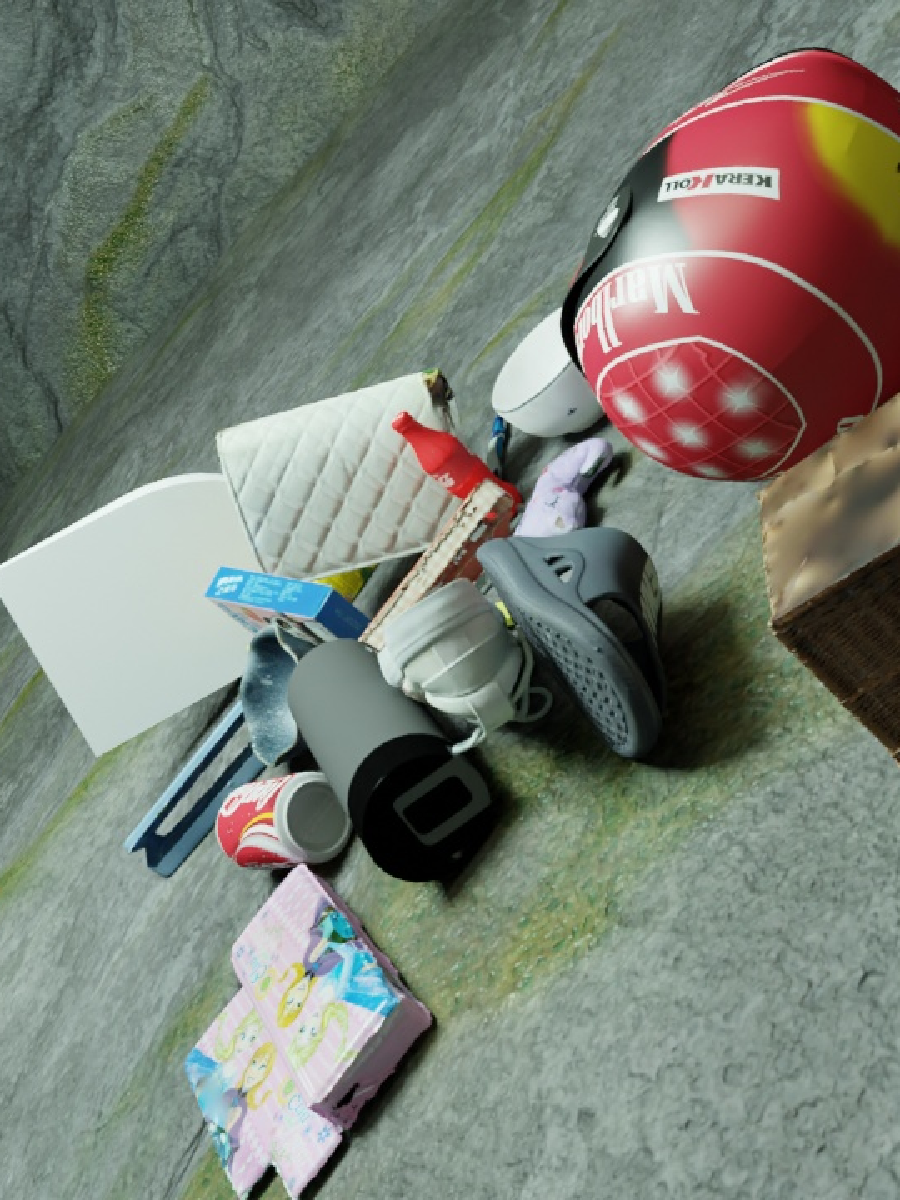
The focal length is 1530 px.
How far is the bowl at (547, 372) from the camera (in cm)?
120.0
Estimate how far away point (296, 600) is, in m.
1.22
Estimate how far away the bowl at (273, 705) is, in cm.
120.7
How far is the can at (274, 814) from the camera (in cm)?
109.3
